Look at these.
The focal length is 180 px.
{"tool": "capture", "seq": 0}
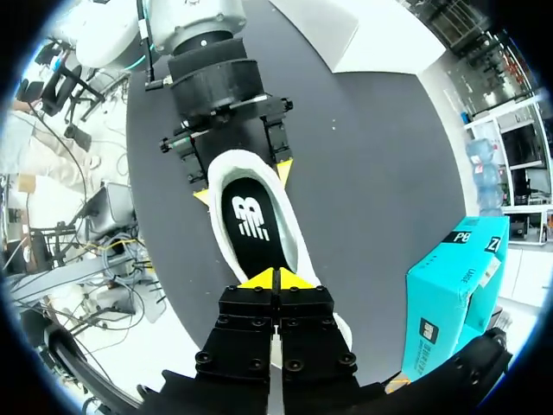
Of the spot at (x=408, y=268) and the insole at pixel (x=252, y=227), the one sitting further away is the spot at (x=408, y=268).
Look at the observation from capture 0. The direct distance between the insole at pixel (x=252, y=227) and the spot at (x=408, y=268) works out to 30.2 cm.
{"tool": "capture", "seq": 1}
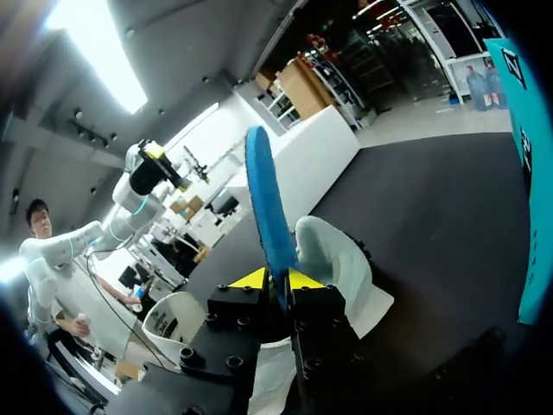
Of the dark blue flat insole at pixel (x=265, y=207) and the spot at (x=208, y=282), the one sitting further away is the spot at (x=208, y=282).
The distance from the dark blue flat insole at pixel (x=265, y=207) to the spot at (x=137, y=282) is 547.6 cm.
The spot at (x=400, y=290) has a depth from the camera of 14.0 cm.
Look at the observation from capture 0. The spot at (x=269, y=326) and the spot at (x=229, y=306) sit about 2.1 cm from each other.
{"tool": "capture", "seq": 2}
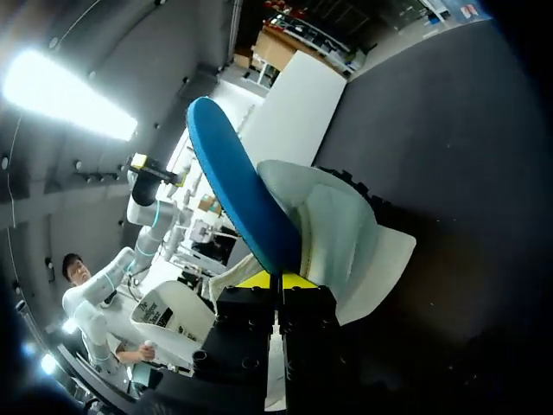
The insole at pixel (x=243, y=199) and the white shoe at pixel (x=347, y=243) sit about 6.4 cm from each other.
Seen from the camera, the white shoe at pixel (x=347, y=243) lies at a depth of 10.0 cm.
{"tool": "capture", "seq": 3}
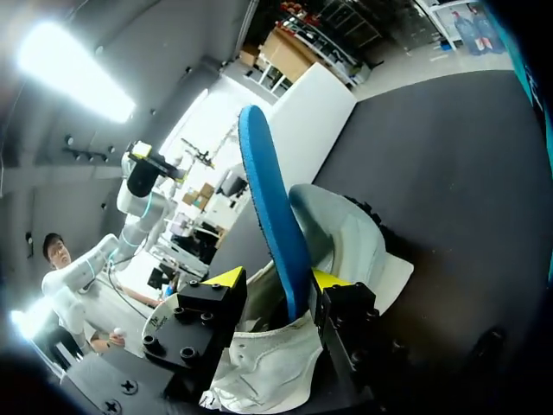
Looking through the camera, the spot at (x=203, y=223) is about 428.9 cm away.
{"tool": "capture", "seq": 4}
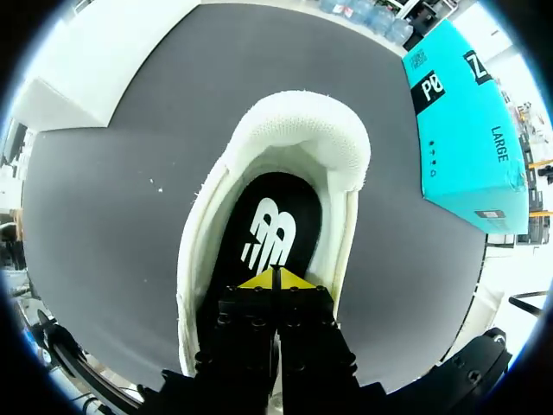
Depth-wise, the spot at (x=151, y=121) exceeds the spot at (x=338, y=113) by 9.9 cm.
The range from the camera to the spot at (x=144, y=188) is 14.2 cm.
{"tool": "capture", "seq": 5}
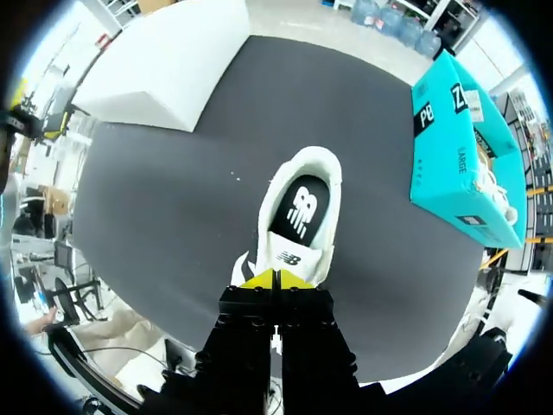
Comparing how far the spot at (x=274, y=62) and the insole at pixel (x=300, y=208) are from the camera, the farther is the spot at (x=274, y=62).
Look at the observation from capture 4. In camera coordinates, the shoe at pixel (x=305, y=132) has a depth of 5.3 cm.
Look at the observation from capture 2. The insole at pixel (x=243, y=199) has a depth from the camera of 9.9 cm.
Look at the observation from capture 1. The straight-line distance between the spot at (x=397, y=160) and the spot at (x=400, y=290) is 26.0 cm.
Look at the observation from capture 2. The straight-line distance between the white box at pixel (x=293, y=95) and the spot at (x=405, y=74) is 22.0 cm.
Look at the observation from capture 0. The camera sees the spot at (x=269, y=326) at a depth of 6.7 cm.
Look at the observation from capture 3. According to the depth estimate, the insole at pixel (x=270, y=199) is 9.8 cm from the camera.
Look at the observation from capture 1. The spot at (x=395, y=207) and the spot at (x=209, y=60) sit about 489.3 cm from each other.
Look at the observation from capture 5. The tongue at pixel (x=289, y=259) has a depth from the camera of 16.3 cm.
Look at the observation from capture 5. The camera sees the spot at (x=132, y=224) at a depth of 27.9 cm.
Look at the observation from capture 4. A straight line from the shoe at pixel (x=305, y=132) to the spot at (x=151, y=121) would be 18.2 cm long.
